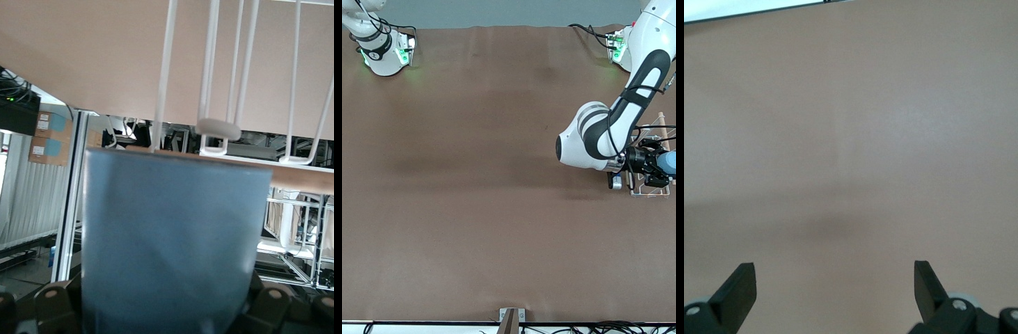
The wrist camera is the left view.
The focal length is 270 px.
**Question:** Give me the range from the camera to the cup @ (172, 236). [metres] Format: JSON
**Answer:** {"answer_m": 0.089}

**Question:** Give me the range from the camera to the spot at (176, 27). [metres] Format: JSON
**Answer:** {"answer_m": 0.321}

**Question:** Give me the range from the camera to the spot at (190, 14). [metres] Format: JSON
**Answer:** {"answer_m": 0.290}

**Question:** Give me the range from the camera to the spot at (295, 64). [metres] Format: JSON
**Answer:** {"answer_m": 0.345}

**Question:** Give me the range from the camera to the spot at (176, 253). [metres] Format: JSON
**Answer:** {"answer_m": 0.090}

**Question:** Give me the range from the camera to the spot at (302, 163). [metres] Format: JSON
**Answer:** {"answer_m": 0.223}

